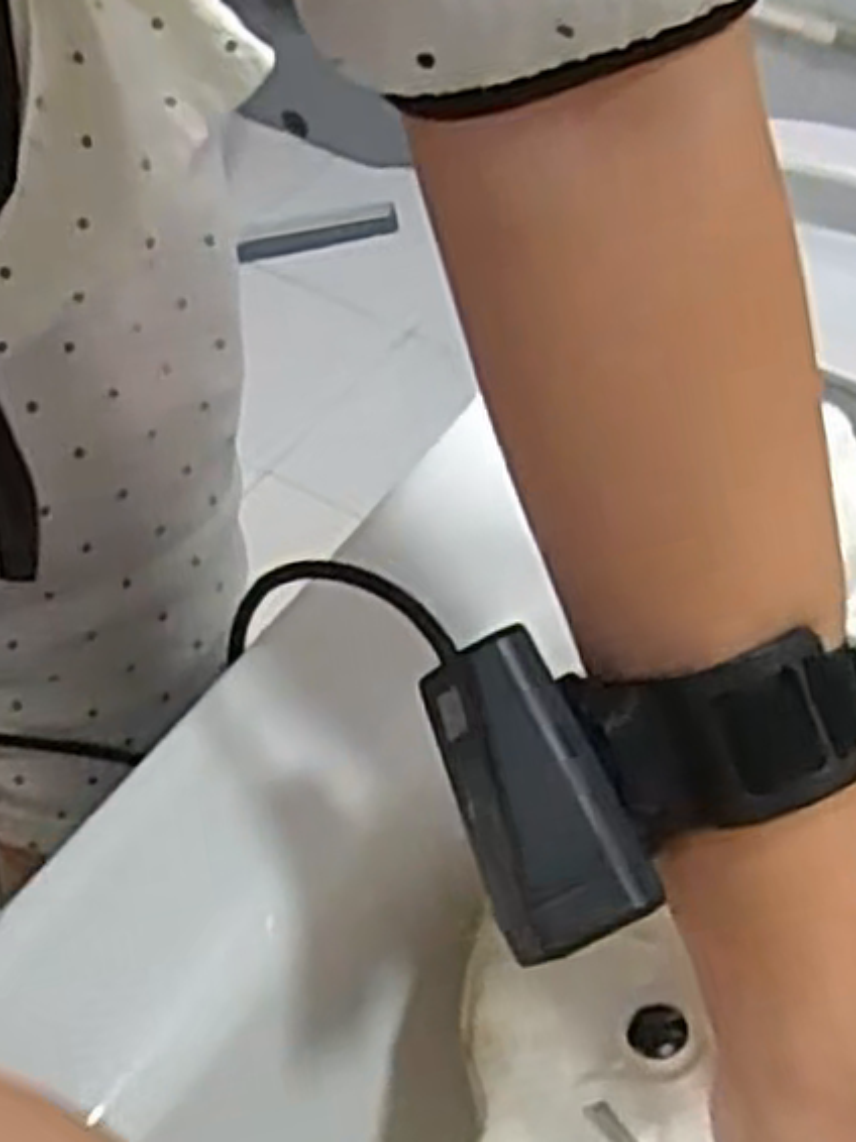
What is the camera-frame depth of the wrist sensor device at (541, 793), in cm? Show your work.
Edge pixels: (453, 652), (598, 941)
Real size parallel to the image plane: about 7.2 cm
Size in the image = sqrt((598 - 453)^2 + (941 - 652)^2) = 323 px
Focal length: about 1460 px
Depth = focal length * real size / size in the image = 1460 * 7.2 / 323 = 32.5 cm
